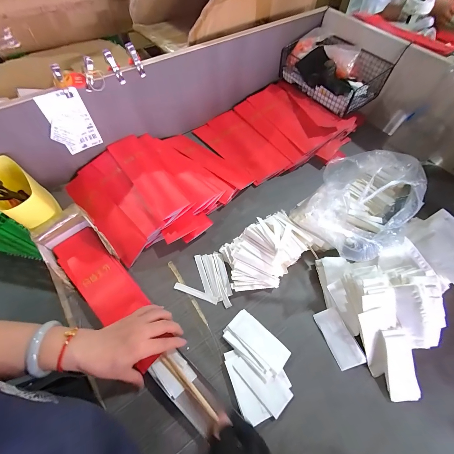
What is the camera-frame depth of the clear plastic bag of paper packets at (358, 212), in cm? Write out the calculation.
Edges: (415, 157), (339, 255)
Actual size across the line of sight ≈ 25.2 cm
Size in the image = sqrt((415 - 339)^2 + (255 - 157)^2) = 124 px
Focal length ≈ 220 px
Distance = focal length * actual size / size in the image = 220 * 25.2 / 124 = 44.7 cm
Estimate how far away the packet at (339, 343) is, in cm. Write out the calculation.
Edges: (324, 309), (355, 367)
Actual size across the line of sight ≈ 11.7 cm
Size in the image = sqrt((355 - 324)^2 + (367 - 309)^2) = 66 px
Distance = focal length * actual size / size in the image = 220 * 11.7 / 66 = 39.0 cm
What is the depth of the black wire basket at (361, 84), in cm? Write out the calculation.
Edges: (279, 66), (386, 81)
Actual size across the line of sight ≈ 31.6 cm
Size in the image = sqrt((386 - 279)^2 + (81 - 66)^2) = 108 px
Distance = focal length * actual size / size in the image = 220 * 31.6 / 108 = 64.4 cm
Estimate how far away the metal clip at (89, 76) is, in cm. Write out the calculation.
Edges: (88, 56), (90, 91)
Actual size across the line of sight ≈ 7.1 cm
Size in the image = sqrt((90 - 88)^2 + (91 - 56)^2) = 35 px
Distance = focal length * actual size / size in the image = 220 * 7.1 / 35 = 44.6 cm
